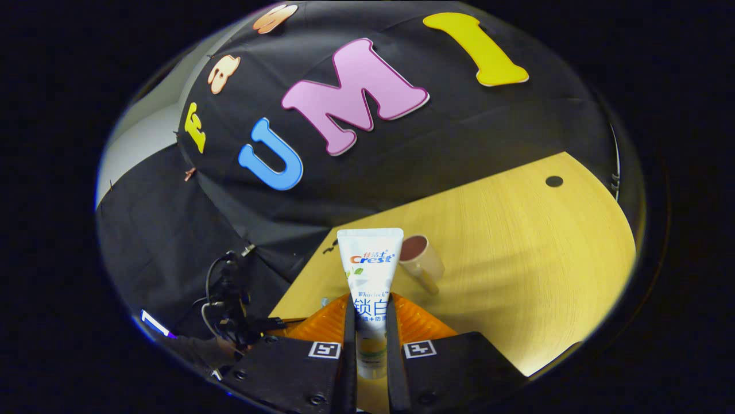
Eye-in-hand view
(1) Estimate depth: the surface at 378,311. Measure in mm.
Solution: Around 112 mm.
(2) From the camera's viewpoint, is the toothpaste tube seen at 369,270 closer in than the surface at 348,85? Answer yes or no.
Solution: yes
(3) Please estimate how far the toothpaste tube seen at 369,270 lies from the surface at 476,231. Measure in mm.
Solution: They're about 367 mm apart.
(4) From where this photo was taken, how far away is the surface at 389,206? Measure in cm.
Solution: Close to 70.2 cm.
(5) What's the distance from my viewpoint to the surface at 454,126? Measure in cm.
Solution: 39.7 cm or so.
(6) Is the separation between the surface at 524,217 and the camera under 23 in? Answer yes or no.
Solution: yes
